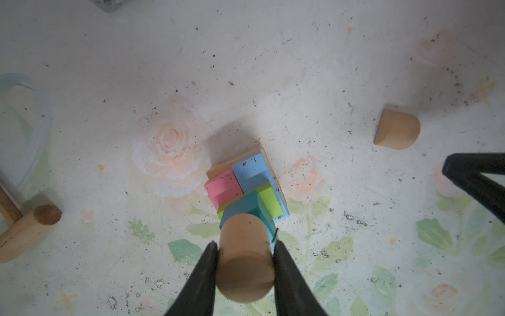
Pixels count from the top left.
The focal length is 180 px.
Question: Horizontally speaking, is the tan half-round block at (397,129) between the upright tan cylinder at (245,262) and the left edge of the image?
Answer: No

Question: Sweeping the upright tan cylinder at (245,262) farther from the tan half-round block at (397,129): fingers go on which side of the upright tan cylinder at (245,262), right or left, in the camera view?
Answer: Right

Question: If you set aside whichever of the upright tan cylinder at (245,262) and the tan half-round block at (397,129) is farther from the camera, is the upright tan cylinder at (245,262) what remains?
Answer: Yes

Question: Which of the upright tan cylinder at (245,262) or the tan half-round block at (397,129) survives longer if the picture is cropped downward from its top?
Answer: The upright tan cylinder

